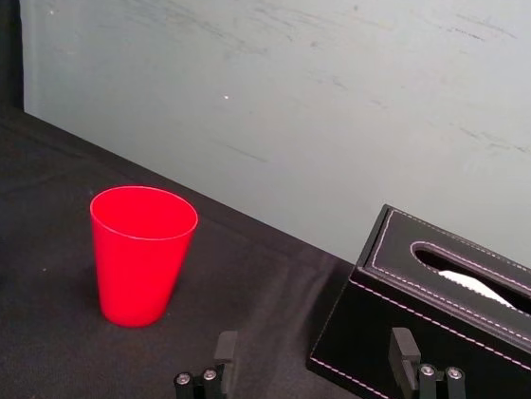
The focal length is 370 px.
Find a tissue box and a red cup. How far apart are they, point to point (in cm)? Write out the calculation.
Tissue box: pixel (521, 353), depth ≈ 21.3 cm
Red cup: pixel (145, 225), depth ≈ 27.2 cm
Offset across the image ≈ 25.0 cm
Depth offset = 27.2 - 21.3 = 5.9 cm
Straight-line distance = sqrt(offset across the image^2 + depth offset^2) = sqrt(25.0^2 + 5.9^2) = 25.7 cm
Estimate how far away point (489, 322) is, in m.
0.223
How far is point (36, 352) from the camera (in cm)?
22.0
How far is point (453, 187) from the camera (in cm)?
63.2
